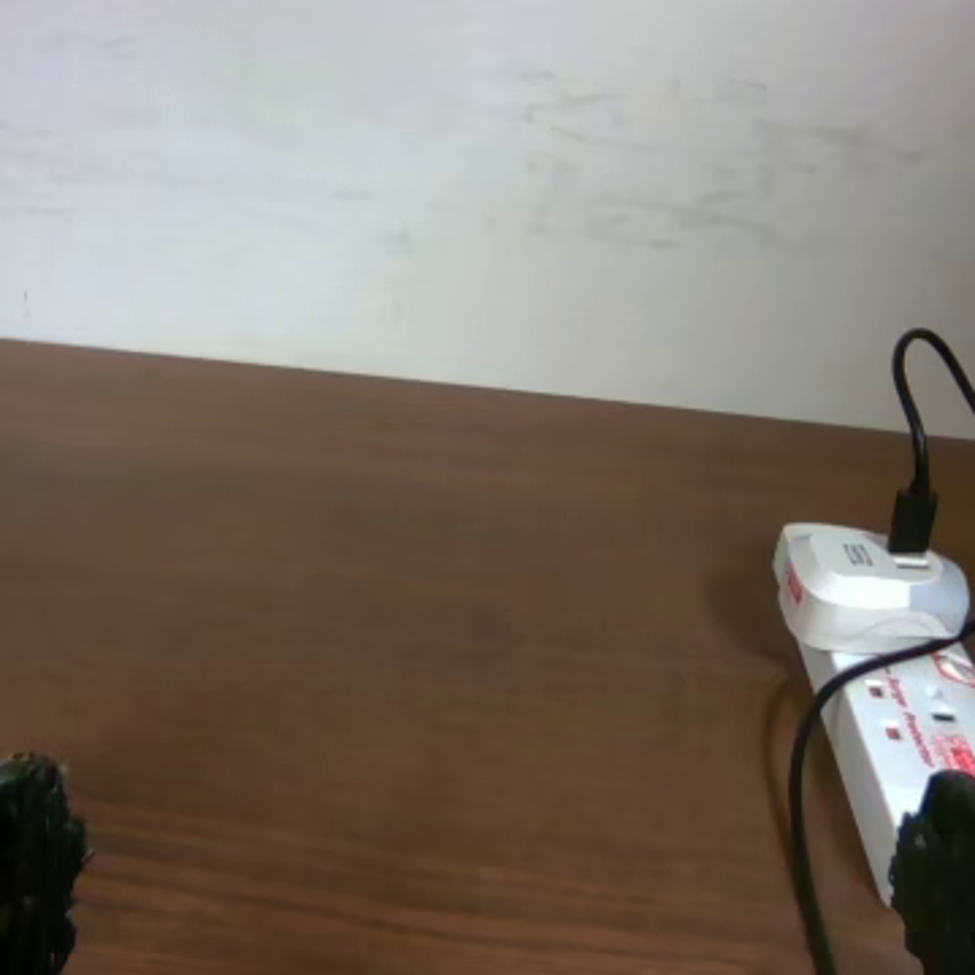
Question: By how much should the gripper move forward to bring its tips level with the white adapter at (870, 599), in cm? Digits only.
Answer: 22.5

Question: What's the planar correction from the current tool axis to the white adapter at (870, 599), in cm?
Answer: right by 14.5 / down by 11.4

